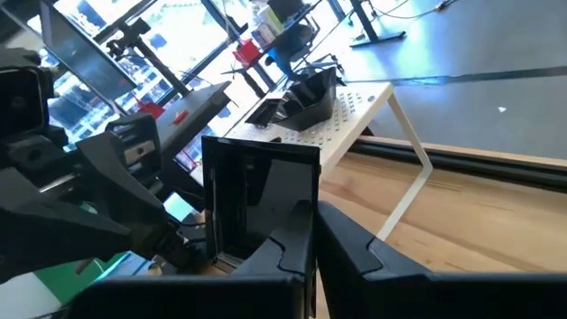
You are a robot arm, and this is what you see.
1. The surface at (548, 246) is how far from the camera? Use cm. Round it.
27 centimetres
2. What depth would a depth sensor at the camera report for the small glossy black square plate located at (260, 192)? Use cm. Round it.
12 centimetres
3. i need the depth for the surface at (443, 67)
Use cm. Round it.
207 centimetres
